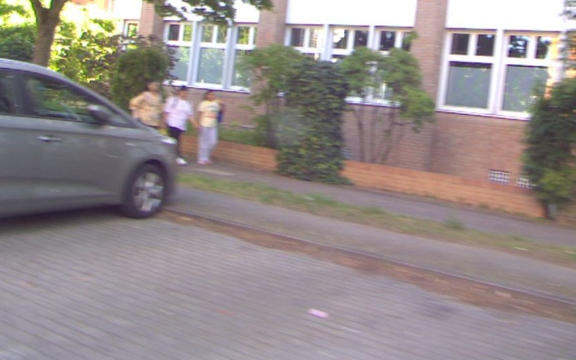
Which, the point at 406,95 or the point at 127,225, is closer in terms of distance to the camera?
the point at 127,225

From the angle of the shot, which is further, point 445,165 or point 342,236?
point 445,165

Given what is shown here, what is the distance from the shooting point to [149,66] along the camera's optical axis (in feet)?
56.3

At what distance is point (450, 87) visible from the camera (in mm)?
17820

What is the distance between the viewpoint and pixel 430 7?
1737 centimetres

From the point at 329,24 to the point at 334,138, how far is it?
23.4ft

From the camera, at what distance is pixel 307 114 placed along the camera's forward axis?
13574 millimetres

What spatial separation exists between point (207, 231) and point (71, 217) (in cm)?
154

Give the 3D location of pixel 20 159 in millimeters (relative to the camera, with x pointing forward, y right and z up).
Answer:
(6559, -2446, 193)

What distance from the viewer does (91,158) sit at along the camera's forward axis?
23.8 feet

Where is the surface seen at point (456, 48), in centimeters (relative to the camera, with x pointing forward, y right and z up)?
(2089, 539, 404)

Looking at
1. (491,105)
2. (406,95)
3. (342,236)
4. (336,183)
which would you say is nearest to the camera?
(342,236)

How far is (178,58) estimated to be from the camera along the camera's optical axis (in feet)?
79.5

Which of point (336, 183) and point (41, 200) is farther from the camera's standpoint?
point (336, 183)

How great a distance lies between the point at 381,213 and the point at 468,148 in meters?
8.31

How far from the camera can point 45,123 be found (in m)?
6.82

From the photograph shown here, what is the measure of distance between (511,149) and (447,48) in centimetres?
330

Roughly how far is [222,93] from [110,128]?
1516cm

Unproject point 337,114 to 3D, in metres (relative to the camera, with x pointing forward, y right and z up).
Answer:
(13.81, 1.03, 1.29)

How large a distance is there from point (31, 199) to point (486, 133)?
12.7 meters

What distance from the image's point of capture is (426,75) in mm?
17452

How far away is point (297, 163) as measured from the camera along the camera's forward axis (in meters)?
13.6

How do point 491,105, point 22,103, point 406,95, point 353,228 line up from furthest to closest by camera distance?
1. point 491,105
2. point 406,95
3. point 353,228
4. point 22,103
